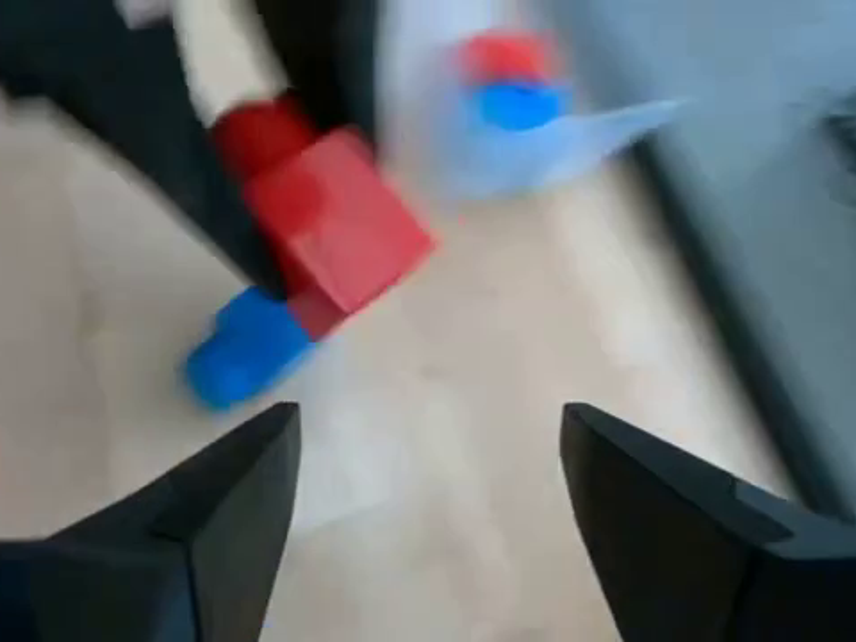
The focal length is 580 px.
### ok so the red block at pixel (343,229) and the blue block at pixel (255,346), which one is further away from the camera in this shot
the blue block

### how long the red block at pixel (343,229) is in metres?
0.057 metres

